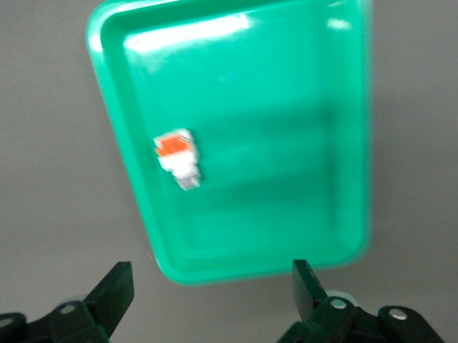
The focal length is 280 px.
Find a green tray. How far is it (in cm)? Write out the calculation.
Position in the image: (265, 78)
Endpoints: (118, 141), (368, 141)
Size in the image = 368 - 118 = 250 px
Physical size ≈ 26.7 cm
Distance = focal length × physical size / size in the image = 280 × 26.7 / 250 = 29.9 cm
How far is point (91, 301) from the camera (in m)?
0.115
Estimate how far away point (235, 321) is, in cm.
42.5
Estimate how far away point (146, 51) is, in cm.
29.0
